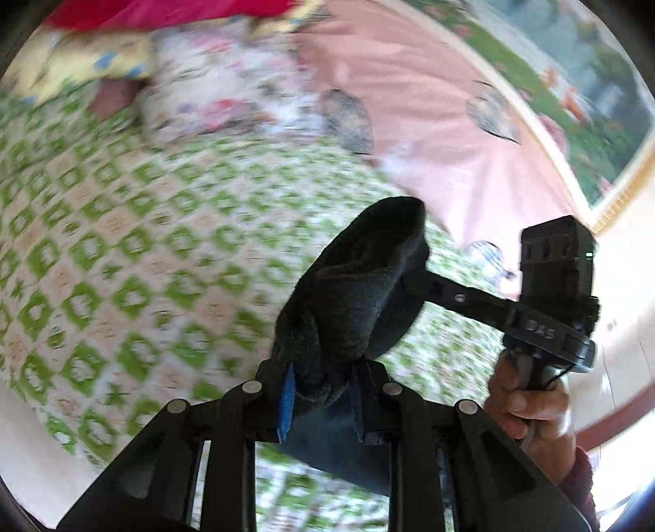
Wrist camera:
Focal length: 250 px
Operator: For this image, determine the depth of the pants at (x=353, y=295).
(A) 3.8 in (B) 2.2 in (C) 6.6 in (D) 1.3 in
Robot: A
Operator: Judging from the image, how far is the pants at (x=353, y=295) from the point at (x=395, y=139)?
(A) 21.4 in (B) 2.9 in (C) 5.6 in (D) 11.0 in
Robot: A
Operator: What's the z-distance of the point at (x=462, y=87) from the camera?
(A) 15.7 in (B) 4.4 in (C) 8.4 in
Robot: A
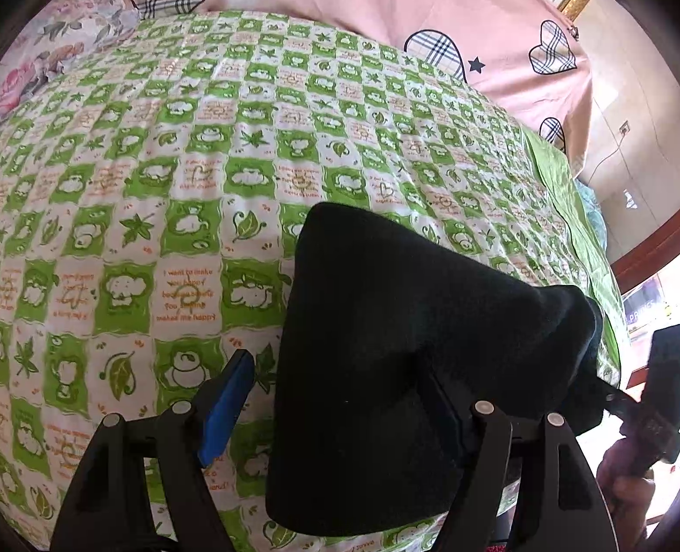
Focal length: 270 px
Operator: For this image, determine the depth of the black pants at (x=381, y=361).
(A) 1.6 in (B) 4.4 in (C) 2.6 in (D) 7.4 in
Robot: B
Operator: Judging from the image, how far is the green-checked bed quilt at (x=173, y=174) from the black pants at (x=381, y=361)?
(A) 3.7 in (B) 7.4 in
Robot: B
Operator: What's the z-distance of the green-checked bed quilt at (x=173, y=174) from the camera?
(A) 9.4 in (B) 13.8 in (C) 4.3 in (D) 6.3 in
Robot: D
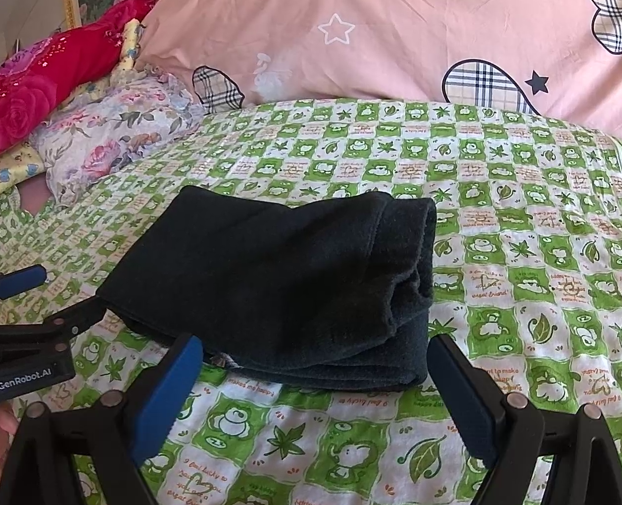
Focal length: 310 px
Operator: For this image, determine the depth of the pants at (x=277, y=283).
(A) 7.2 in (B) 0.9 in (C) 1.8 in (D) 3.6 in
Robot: A
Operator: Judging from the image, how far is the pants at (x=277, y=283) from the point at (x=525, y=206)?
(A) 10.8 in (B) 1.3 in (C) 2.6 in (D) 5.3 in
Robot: A
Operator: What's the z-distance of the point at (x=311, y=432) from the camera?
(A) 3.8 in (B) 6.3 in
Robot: B
